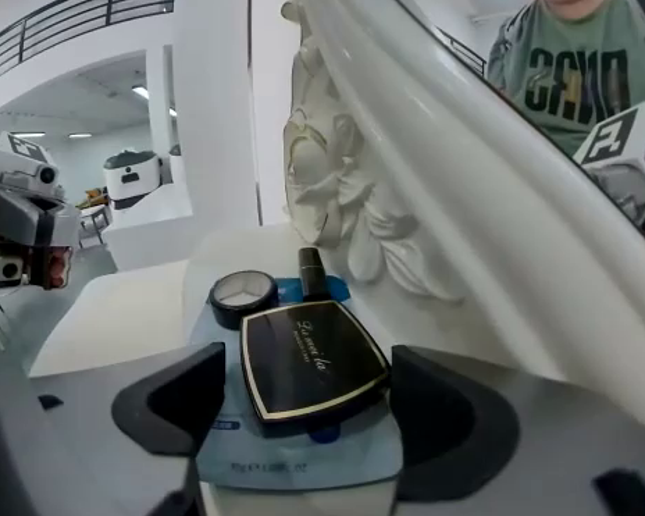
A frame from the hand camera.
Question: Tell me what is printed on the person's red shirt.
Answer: The shirt is green, with large lettering on it.

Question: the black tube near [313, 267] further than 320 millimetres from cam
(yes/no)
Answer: no

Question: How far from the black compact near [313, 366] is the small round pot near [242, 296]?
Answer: 66 millimetres

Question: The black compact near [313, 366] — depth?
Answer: 102 millimetres

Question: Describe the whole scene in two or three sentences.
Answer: A gripper's dark-tipped jaws are on either side of a few cosmetic items, including a black case with gold trim, a round black container and a black tube, lying on a light blue packet. Behind them is a white ornate carved piece with a smooth curved frame. A person in a green shirt stands at the upper right, and the bright white room has a dark railing at the upper left.

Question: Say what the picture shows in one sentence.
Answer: A close-up view from a gripper shows black cosmetic items on a light blue packet beside a white ornate carved frame in a bright room.

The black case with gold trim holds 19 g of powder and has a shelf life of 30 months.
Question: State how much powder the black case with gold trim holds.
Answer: 19 g

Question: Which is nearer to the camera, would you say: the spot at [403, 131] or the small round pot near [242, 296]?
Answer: the spot at [403, 131]

